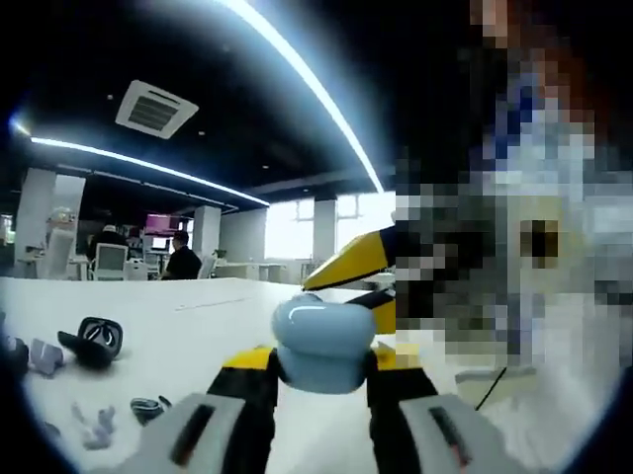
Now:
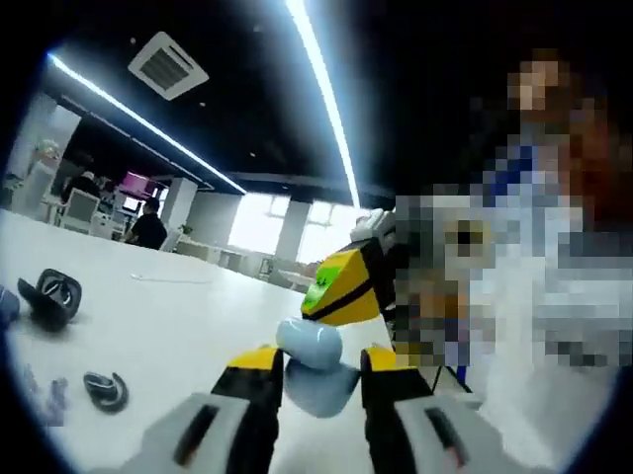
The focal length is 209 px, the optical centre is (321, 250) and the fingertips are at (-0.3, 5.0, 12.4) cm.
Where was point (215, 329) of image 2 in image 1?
[259, 340]
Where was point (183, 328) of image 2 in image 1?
[227, 345]
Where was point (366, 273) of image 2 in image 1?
[383, 257]
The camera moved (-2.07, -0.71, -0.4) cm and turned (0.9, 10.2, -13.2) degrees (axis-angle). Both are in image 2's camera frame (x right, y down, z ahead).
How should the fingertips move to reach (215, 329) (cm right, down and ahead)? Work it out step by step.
Match in image 1: (259, 340)
Lens distortion: too large to triangulate
Depth ≈ 29.2 cm
Right of the camera ≈ -17.3 cm
Down from the camera ≈ 12.9 cm
From the fingertips = (right, down, depth) - fingertips = (-17.3, 12.9, 29.2) - (-0.3, 5.0, 12.4) = (-17.0, 7.9, 16.8) cm
Between the fingers? no
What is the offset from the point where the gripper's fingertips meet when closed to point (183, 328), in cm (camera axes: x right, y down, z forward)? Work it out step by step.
Match in image 1: (227, 345)
Lens distortion: too large to triangulate
Depth ≈ 24.8 cm
Right of the camera ≈ -20.6 cm
Down from the camera ≈ 11.7 cm
From the fingertips = (right, down, depth) - fingertips = (-20.6, 11.7, 24.8) - (-0.3, 5.0, 12.4) = (-20.3, 6.7, 12.4) cm
Between the fingers? no
